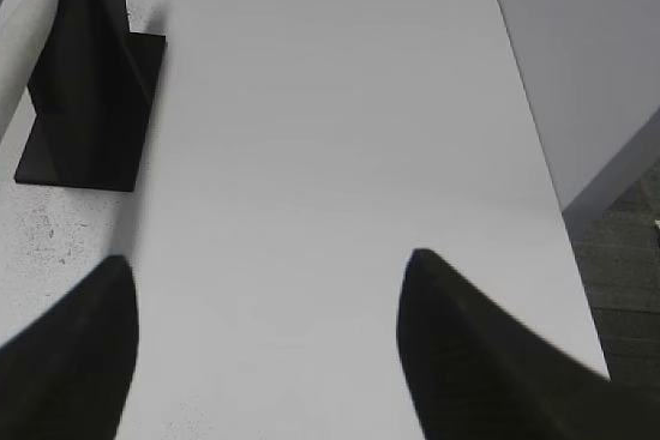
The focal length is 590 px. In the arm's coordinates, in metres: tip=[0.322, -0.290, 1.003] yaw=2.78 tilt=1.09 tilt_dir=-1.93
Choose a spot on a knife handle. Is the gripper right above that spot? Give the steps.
Knife handle: pixel (4, 70)
Going straight down, the gripper lands: below the image
Error right in the image: about -0.113 m
Error up in the image: about 0.141 m
Image right, in the arm's axes = (cos(yaw), sin(yaw)) = (cos(2.78), sin(2.78)) = (-0.935, 0.354)
Image up, in the arm's axes = (-sin(yaw), cos(yaw)) = (-0.354, -0.935)
Move = error right * image right + error up * image up = -0.113 * (-0.935, 0.354) + 0.141 * (-0.354, -0.935) = (0.056, -0.172) m
New position = tip + move = (0.322, -0.290) + (0.056, -0.172) = (0.378, -0.462) m
Length of the move = sqrt(0.056^2 + (-0.172)^2) = 0.181 m
Lined up (within 0.02 m)? 0.181 >= 0.02, so no
